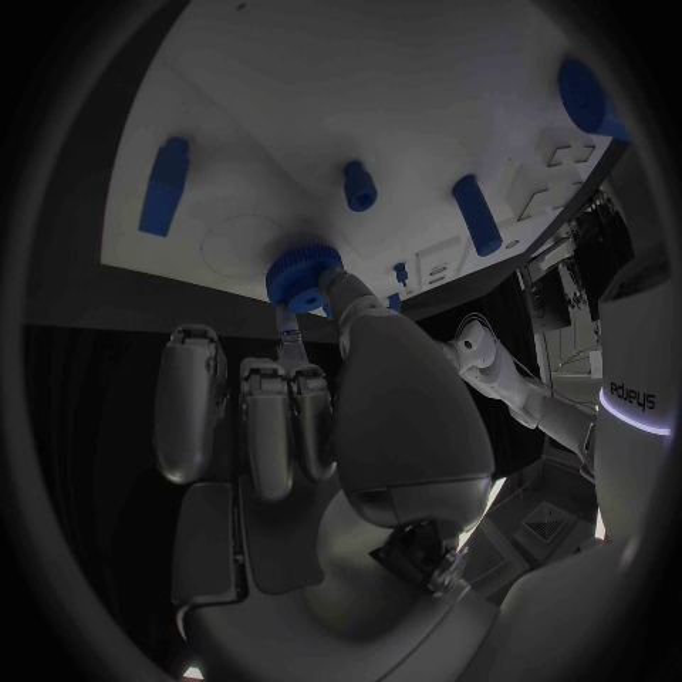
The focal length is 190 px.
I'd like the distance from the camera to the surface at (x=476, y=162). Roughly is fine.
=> About 7 centimetres
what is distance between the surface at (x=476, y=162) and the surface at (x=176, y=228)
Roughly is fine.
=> About 17 centimetres
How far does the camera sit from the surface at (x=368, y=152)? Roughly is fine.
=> About 7 centimetres
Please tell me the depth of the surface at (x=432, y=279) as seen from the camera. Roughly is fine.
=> About 25 centimetres
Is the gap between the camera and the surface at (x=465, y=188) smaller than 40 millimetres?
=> No
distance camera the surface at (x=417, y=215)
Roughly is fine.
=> About 11 centimetres
